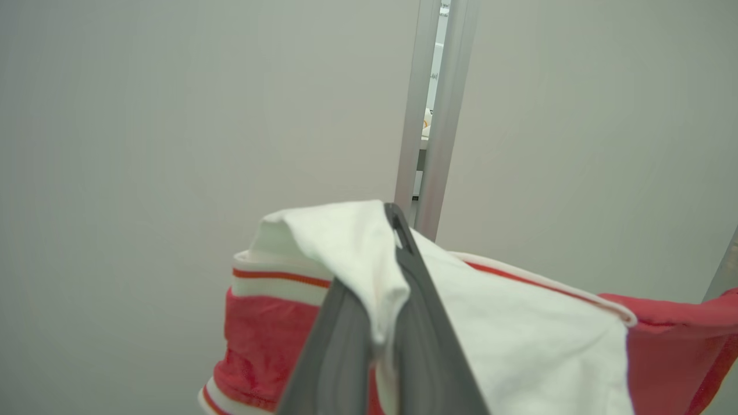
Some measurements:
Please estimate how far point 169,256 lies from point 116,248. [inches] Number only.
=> 2.5
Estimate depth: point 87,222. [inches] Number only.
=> 13.6
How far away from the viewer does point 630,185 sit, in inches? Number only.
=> 21.5
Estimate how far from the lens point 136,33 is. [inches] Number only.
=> 11.9
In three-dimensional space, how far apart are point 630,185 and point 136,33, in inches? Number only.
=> 33.1
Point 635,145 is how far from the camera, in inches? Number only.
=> 20.4
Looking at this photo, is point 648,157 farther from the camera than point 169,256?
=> yes
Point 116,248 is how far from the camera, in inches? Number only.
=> 14.3
